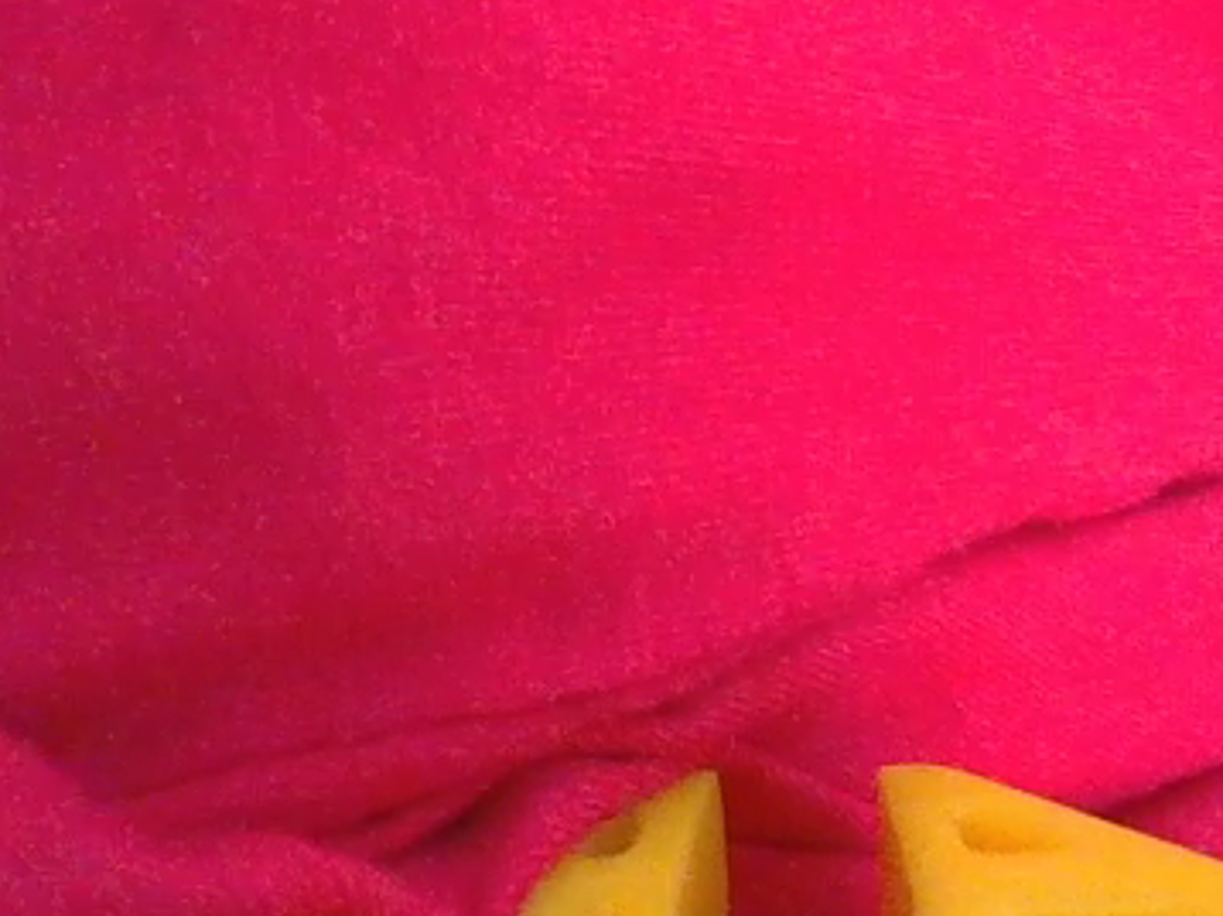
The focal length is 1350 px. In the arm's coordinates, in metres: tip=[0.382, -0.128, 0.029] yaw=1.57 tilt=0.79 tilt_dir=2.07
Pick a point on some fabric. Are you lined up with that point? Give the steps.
Fabric: at (565, 169)
Going straight down, the gripper lands at: (794, 836)
Offset right in the image ≈ -0.015 m
Offset up in the image ≈ 0.046 m
Image right, in the arm's axes = (cos(yaw), sin(yaw)) = (cos(1.57), sin(1.57)) = (0.001, 1.000)
Image up, in the arm's axes = (-sin(yaw), cos(yaw)) = (-1.000, 0.001)
Move = offset right × image right + offset up × image up = -0.015 × (0.001, 1.000) + 0.046 × (-1.000, 0.001) = (-0.046, -0.015) m
Target = tip + move = (0.382, -0.128) + (-0.046, -0.015) = (0.336, -0.143) m
Distance to move = √((-0.046)² + (-0.015)²) = 0.048 m
Lined up (within 0.02 m)? 0.048 ≥ 0.02, so no
